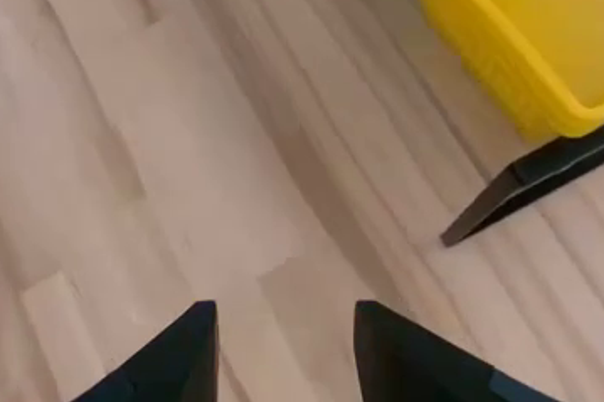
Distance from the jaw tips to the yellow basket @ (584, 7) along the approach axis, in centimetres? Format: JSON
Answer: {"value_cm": 19.4}
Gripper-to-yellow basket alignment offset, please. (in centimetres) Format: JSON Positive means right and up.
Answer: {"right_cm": 16.0, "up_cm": 6.4}
